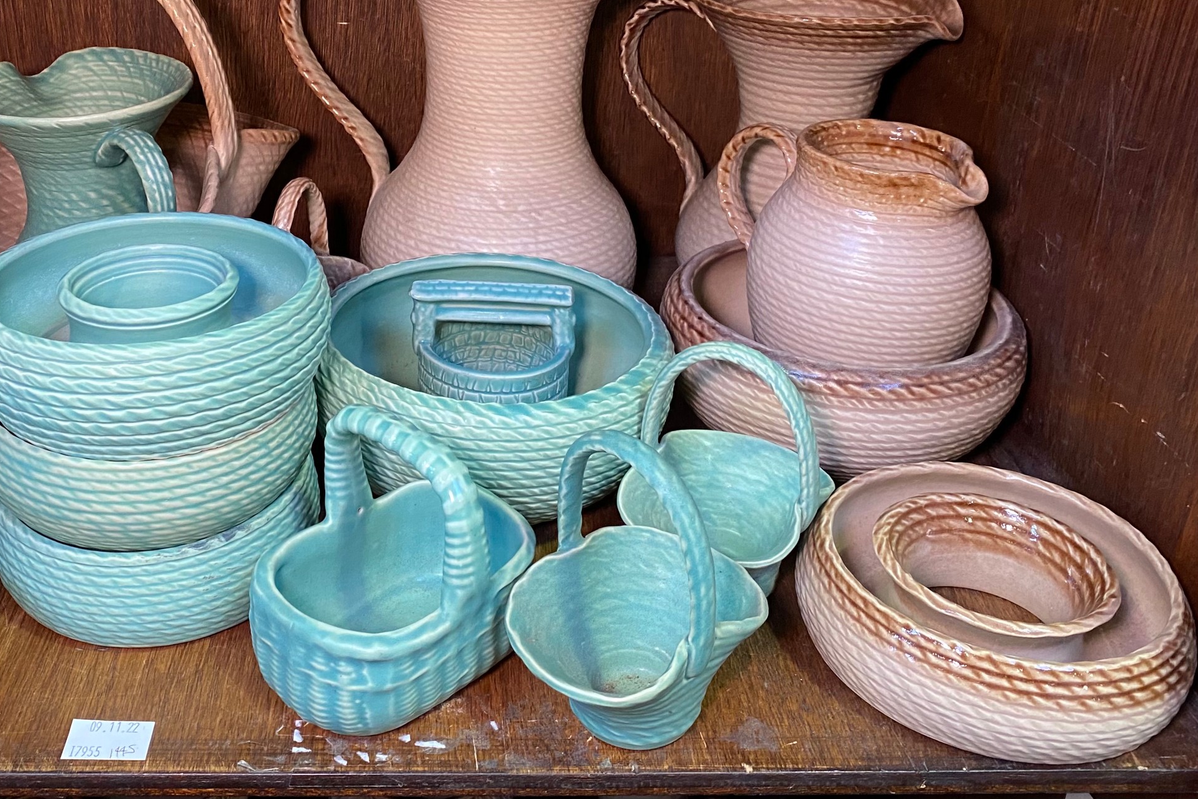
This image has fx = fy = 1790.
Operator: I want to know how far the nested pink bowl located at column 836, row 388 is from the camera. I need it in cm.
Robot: The nested pink bowl located at column 836, row 388 sits about 102.0 cm away.
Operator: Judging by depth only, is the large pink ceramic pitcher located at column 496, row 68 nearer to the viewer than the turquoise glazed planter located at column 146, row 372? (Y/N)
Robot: N
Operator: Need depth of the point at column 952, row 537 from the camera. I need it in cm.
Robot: It's 101.4 cm away.
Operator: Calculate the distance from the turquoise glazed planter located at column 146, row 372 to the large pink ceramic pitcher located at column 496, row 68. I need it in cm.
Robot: About 36.1 cm apart.
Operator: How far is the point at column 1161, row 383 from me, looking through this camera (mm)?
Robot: Around 968 mm.
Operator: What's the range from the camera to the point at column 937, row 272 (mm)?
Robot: Estimated at 1018 mm.
